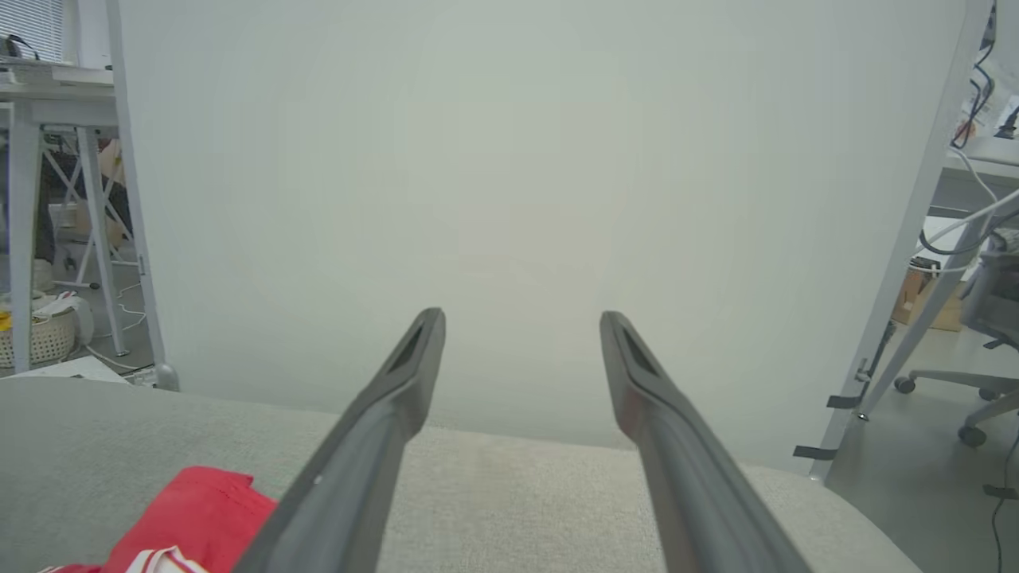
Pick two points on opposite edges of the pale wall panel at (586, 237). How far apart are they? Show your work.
Physical size: about 112.3 cm
Edges: (146, 237), (913, 237)
Apparent size = 913 - 146 = 767 px
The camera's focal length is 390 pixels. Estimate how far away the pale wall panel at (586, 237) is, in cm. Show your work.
Depth = focal length * physical size / apparent size = 390 * 112.3 / 767 = 57.1 cm
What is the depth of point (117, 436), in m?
0.356
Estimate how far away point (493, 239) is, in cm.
54.2
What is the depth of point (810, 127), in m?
0.453
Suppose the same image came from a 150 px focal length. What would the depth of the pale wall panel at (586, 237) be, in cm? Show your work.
Depth = focal length * physical size / apparent size = 150 * 112.3 / 767 = 22.0 cm
